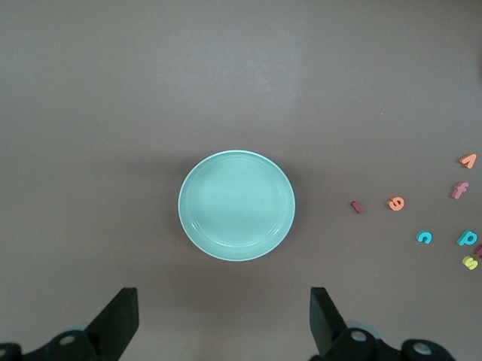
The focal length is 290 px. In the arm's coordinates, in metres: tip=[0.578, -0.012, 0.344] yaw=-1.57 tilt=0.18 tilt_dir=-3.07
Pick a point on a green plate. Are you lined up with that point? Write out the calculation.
Green plate: at (236, 204)
Spot straight below the gripper: (234, 167)
Error right in the picture ≈ 0.002 m
Error up in the picture ≈ -0.068 m
Picture right, in the arm's axes = (cos(yaw), sin(yaw)) = (cos(-1.57), sin(-1.57)) = (0.001, -1.000)
Picture up, in the arm's axes = (-sin(yaw), cos(yaw)) = (1.000, 0.001)
Move = error right · picture right + error up · picture up = 0.002 · (0.001, -1.000) + (-0.068) · (1.000, 0.001) = (-0.068, -0.002) m
New position = tip + move = (0.578, -0.012) + (-0.068, -0.002) = (0.510, -0.014) m
Length of the move = √((-0.068)² + (-0.002)²) = 0.068 m
Lined up (within 0.02 m)? 0.068 ≥ 0.02, so no
